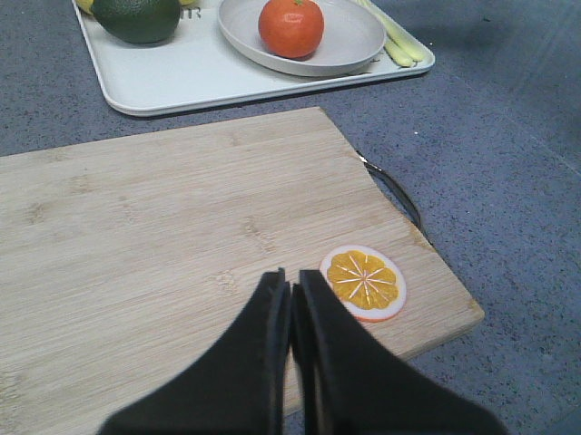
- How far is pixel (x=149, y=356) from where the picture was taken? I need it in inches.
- About 9.7 inches from the camera.
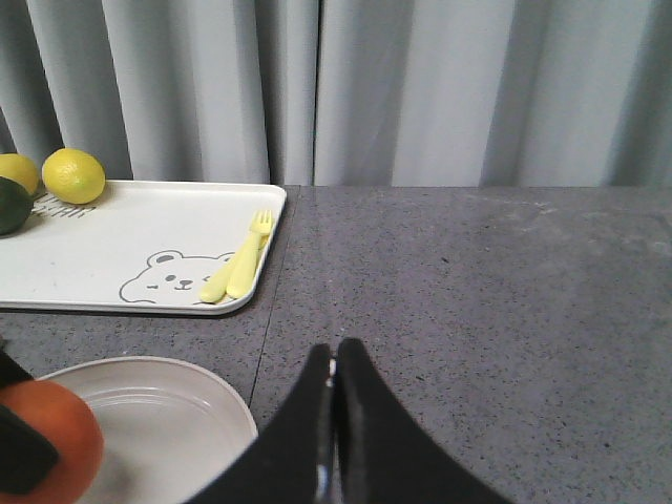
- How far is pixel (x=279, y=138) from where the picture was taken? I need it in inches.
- About 27.5 inches from the camera.
